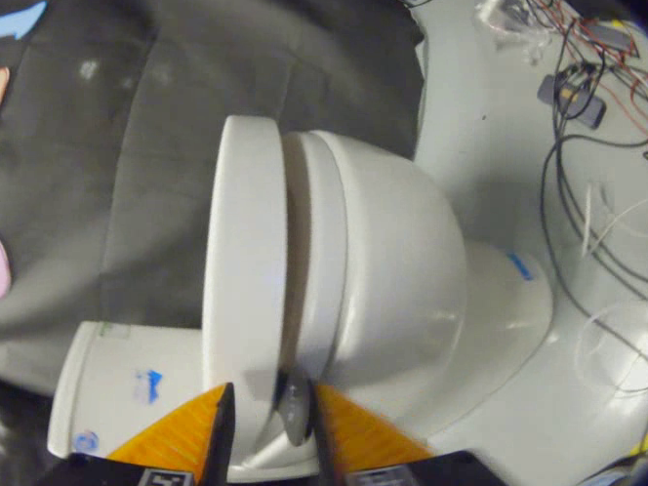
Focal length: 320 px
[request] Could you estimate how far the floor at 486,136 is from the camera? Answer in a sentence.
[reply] The floor at 486,136 sits 56.5 cm from the camera.
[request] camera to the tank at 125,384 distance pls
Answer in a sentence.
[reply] From the lens, the tank at 125,384 is about 39.1 cm away.
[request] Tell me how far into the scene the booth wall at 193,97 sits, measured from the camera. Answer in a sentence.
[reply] The camera sees the booth wall at 193,97 at a depth of 60.6 cm.
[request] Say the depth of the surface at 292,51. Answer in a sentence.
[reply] From where the picture was taken, the surface at 292,51 is about 64.3 cm away.
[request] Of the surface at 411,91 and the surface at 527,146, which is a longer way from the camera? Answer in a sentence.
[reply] Between the surface at 411,91 and the surface at 527,146, the object deeper in the scene is the surface at 411,91.
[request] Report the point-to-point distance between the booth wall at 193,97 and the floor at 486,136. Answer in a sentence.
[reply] The booth wall at 193,97 and the floor at 486,136 are 63.1 cm apart.
